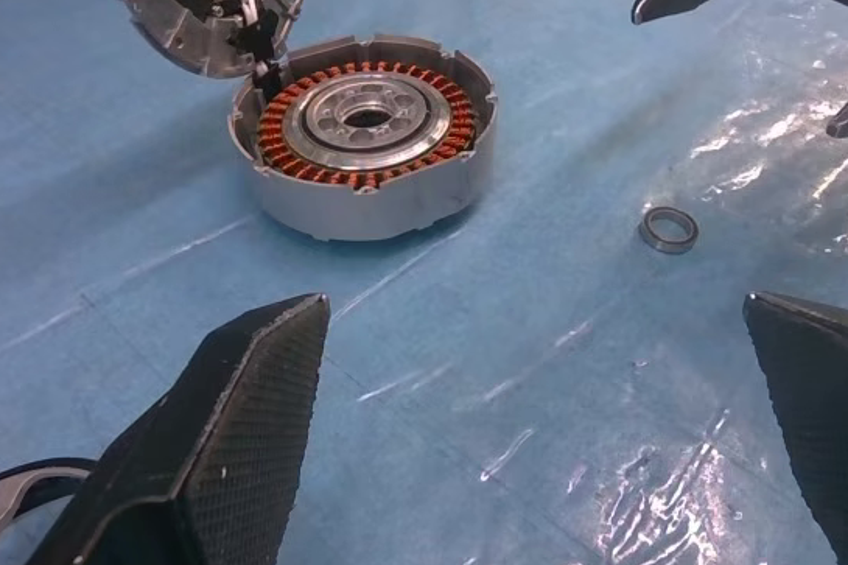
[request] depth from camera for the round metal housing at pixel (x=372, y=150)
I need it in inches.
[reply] I'd say 8in.
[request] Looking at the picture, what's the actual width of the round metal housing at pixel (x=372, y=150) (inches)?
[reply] 3in or so.
